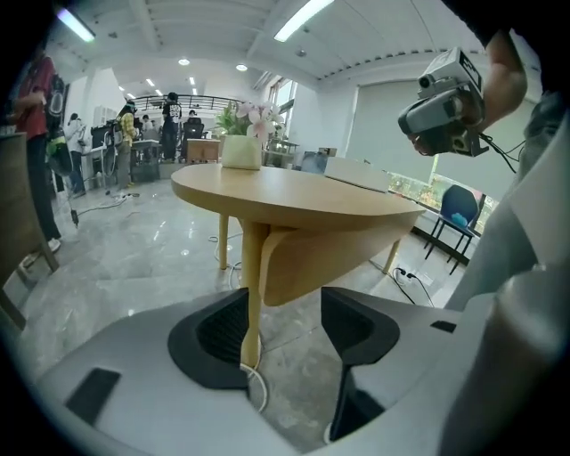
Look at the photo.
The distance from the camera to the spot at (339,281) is 24.8 in.
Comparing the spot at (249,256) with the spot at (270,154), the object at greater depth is the spot at (270,154).
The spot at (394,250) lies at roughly 25.5 in from the camera.
